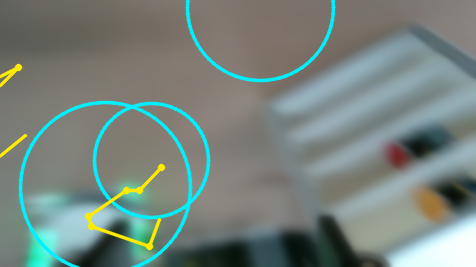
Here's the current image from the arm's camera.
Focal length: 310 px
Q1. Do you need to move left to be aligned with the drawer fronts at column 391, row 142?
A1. No

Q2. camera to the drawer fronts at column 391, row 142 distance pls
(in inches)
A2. About 16.3 inches

